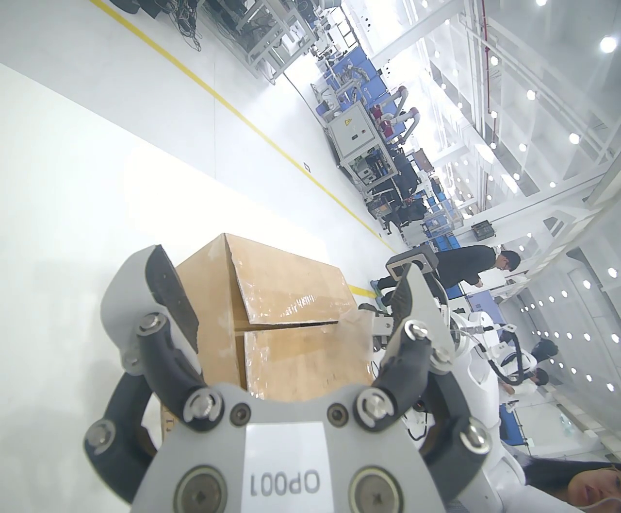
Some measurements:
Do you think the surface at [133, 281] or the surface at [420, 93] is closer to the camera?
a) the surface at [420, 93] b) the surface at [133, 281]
b
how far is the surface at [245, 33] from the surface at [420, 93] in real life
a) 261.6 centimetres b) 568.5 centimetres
b
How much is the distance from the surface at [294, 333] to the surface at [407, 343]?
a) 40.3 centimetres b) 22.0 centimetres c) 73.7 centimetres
b
